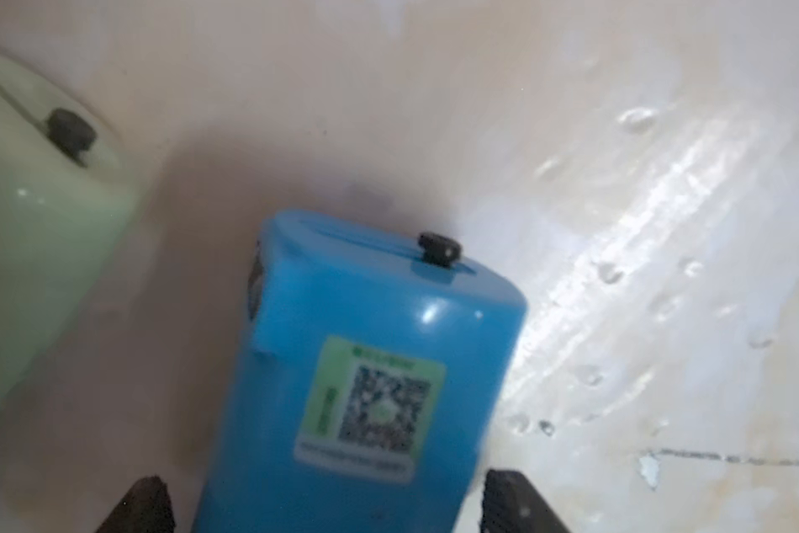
1. how far away is the green-edged sticker at <374, 392> from the camera in this shot
About 0.07 m.
